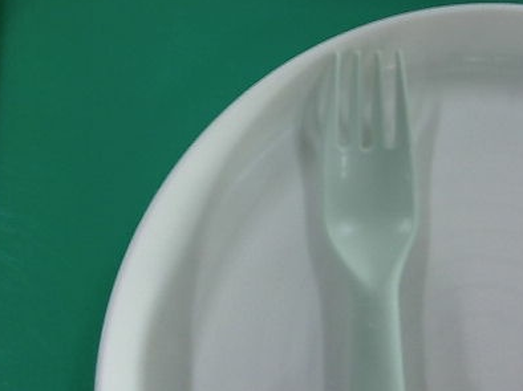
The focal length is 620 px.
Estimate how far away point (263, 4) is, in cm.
16.9
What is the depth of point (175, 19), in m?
0.17
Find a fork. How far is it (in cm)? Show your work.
Position in the image: (369, 176)
Opposite edges: (335, 252), (409, 248)
Span in the image = √((409 − 335)² + (252 − 248)²) = 74 px
Actual span ≈ 1.9 cm
Distance from the camera = focal length × actual span / span in the image = 620 × 1.9 / 74 = 15.9 cm
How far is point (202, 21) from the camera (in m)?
0.17
